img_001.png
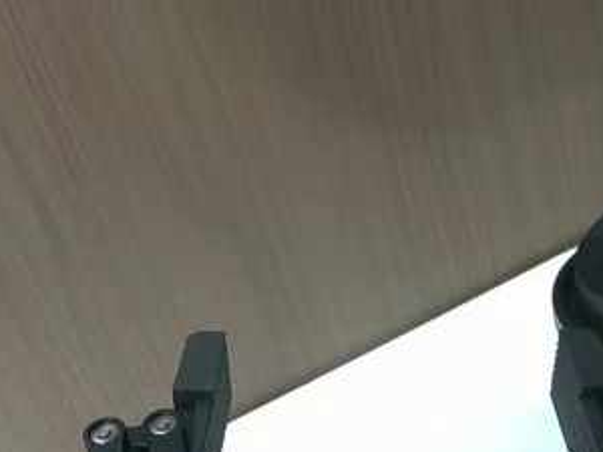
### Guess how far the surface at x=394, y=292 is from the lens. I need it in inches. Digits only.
17.3

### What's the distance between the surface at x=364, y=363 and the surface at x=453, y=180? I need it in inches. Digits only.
4.4

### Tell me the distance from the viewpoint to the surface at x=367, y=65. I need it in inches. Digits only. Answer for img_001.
15.3

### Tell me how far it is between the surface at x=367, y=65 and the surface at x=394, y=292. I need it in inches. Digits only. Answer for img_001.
5.0

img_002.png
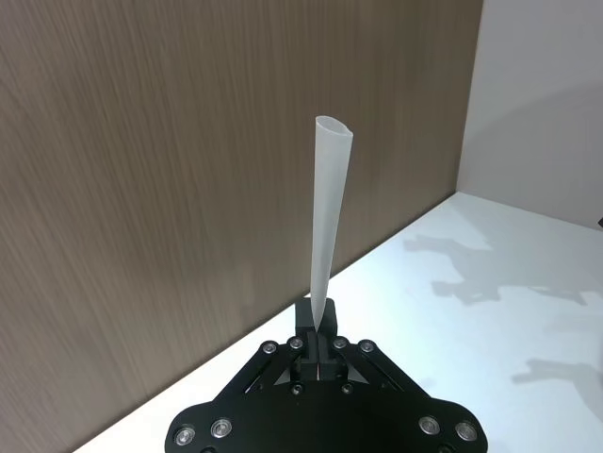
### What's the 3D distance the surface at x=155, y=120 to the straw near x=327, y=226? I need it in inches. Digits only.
9.2

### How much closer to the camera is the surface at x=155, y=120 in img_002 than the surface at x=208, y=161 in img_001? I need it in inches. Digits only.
2.9

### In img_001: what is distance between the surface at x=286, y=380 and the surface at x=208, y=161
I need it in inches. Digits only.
5.1

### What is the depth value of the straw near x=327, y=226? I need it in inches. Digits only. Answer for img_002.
5.1

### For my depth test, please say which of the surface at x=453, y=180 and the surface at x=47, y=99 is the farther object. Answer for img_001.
surface at x=453, y=180

